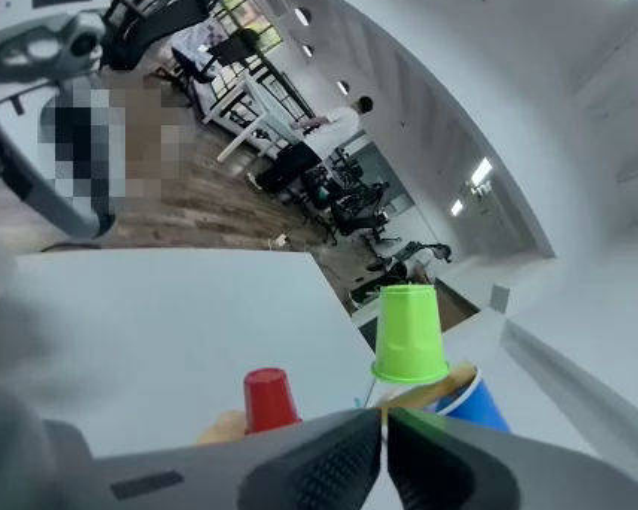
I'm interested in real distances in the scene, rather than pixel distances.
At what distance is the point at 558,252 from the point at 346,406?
75.70 inches

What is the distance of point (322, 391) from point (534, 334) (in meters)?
1.26

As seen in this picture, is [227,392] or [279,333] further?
[279,333]

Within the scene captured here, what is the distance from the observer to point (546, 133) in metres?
1.17

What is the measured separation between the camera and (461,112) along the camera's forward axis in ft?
5.14

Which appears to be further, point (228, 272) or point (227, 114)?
point (227, 114)

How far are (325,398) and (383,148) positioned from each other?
6086mm

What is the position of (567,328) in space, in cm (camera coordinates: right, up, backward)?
(126.1, -34.1, -66.1)

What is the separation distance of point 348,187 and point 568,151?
3513 millimetres

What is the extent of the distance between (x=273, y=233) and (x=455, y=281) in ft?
11.10

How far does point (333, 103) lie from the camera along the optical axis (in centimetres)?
581.7

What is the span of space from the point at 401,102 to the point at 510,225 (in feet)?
14.36

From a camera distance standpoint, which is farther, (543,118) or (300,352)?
(543,118)

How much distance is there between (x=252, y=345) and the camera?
0.43 m

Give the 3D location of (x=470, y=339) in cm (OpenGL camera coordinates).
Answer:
(109.8, -60.9, -131.7)

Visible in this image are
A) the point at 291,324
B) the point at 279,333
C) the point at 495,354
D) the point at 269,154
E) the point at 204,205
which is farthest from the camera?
the point at 269,154

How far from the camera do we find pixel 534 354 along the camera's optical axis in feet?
2.75

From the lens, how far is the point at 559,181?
3.683ft

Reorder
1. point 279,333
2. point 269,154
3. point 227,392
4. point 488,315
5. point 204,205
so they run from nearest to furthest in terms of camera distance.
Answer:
1. point 227,392
2. point 279,333
3. point 488,315
4. point 204,205
5. point 269,154

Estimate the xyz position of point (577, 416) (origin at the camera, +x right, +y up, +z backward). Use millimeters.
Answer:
(946, -596, -337)

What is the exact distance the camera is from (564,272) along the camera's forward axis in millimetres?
1045

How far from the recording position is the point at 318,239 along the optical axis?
12.355ft

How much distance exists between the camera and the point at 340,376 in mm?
569
